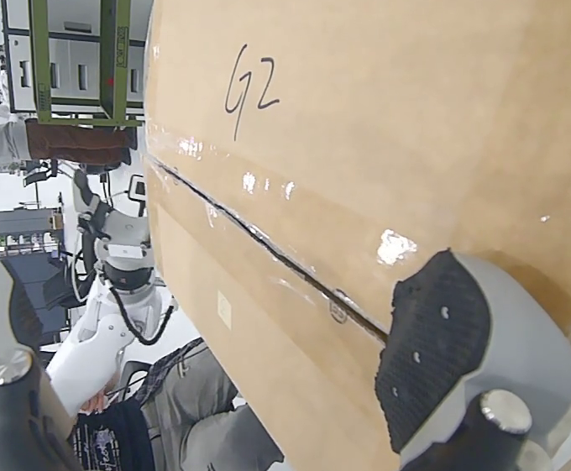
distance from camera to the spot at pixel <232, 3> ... 20.7 cm.
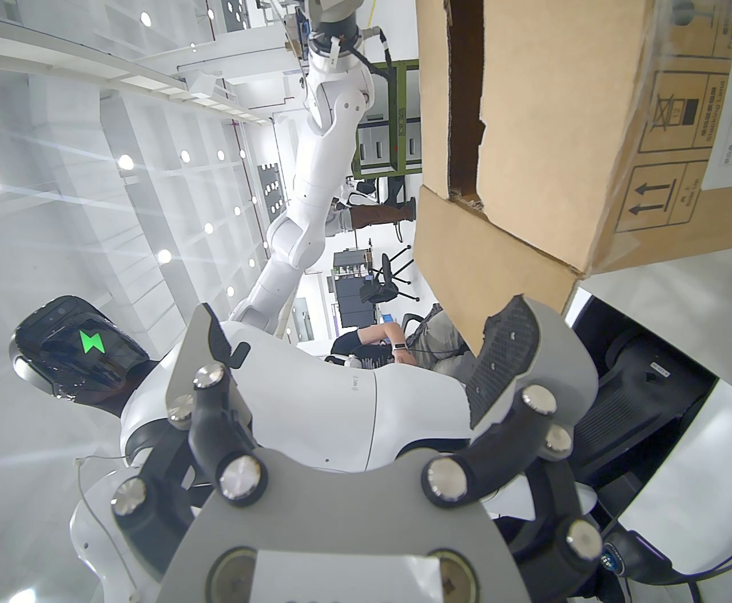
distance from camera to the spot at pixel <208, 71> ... 498.4 cm.
